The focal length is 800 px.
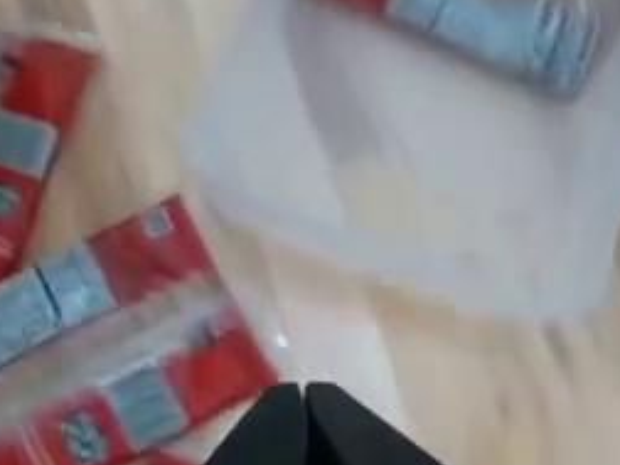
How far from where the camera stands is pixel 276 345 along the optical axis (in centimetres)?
38.2

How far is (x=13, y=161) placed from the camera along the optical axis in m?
0.38

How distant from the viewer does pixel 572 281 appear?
1.333 ft

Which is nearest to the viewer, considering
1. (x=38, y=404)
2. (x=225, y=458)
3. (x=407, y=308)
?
(x=225, y=458)

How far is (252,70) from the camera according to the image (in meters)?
0.43

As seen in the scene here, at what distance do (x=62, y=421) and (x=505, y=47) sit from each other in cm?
29.1

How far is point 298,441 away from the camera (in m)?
0.08

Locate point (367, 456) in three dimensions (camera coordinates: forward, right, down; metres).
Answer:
(0.082, 0.006, 0.023)

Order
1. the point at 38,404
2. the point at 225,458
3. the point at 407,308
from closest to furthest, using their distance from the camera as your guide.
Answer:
the point at 225,458
the point at 38,404
the point at 407,308

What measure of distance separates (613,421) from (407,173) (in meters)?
0.15

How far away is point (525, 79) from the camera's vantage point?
0.44m

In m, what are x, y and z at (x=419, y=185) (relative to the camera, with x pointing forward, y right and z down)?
(0.414, 0.054, -0.023)

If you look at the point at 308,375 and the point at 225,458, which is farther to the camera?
the point at 308,375

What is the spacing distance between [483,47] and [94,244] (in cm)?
22.4

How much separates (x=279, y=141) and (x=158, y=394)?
14.3 cm

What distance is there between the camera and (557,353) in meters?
0.39

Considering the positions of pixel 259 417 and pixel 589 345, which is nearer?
pixel 259 417

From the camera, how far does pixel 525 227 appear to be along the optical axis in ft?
1.35

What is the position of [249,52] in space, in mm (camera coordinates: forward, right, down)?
(431, -33, -94)

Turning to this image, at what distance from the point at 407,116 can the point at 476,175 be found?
4.7cm

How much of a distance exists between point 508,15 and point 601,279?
0.14 metres

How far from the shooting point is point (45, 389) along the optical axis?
0.36 metres

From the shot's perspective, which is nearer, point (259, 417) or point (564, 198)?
point (259, 417)
